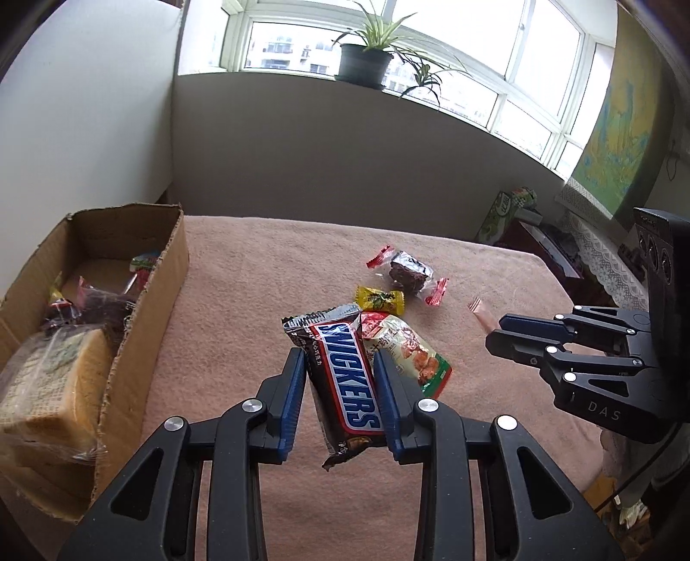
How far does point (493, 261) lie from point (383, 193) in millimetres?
491

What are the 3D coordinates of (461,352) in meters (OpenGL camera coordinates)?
(0.120, -0.065, -0.239)

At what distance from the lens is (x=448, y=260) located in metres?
0.352

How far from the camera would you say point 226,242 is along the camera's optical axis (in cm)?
27.4

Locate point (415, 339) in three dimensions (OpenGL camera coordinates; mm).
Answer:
(67, -47, -229)

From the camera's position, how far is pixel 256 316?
22.0cm

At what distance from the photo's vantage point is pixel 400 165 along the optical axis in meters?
0.734

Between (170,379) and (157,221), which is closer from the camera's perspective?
(170,379)

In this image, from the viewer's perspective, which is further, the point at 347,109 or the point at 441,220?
the point at 441,220

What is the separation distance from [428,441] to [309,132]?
2.395 ft

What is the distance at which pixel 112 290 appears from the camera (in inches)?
7.41

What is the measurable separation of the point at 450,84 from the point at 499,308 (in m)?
1.586

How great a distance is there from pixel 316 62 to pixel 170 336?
1469 millimetres

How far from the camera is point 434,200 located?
2.751ft

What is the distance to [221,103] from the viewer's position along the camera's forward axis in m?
0.511

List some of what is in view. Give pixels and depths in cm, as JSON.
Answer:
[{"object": "green carton", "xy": [503, 214], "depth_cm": 83.8}, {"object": "cardboard box", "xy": [168, 276], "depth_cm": 17.6}, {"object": "potted plant", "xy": [362, 65], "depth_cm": 51.2}]

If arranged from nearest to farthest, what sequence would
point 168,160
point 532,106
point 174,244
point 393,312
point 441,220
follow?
point 174,244 < point 393,312 < point 168,160 < point 441,220 < point 532,106

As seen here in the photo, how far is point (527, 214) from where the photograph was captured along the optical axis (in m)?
0.793
